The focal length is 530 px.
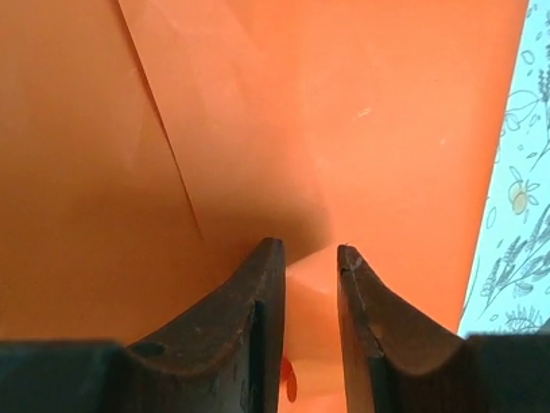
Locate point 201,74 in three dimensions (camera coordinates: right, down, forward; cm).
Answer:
(-1.9, -3.4, 13.4)

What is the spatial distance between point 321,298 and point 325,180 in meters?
0.039

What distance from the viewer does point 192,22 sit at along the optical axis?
0.130 meters

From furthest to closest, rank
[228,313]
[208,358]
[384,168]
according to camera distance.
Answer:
[384,168]
[228,313]
[208,358]

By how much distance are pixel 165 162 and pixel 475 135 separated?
5.06 inches

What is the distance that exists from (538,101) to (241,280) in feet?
0.601

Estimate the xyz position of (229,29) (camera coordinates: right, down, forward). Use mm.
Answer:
(-12, -46, 136)

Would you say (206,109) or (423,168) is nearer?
(206,109)

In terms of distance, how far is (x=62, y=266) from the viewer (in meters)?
0.126

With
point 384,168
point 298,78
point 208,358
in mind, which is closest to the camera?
point 208,358

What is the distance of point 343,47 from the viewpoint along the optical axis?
158mm

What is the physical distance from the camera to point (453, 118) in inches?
7.59

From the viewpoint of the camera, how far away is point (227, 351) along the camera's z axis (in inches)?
2.86

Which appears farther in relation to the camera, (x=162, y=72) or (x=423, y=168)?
(x=423, y=168)

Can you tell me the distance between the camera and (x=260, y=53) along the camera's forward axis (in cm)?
14.3

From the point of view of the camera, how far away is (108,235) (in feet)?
0.429

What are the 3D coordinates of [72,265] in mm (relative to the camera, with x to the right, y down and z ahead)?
(-48, 14, 127)

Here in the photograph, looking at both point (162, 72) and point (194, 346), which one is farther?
point (162, 72)

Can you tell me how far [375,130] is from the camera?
172mm

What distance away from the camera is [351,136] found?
6.59 inches

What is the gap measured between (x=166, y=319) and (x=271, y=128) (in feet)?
0.194

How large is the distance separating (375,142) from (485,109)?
2.46 inches

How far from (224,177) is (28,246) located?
0.166 ft
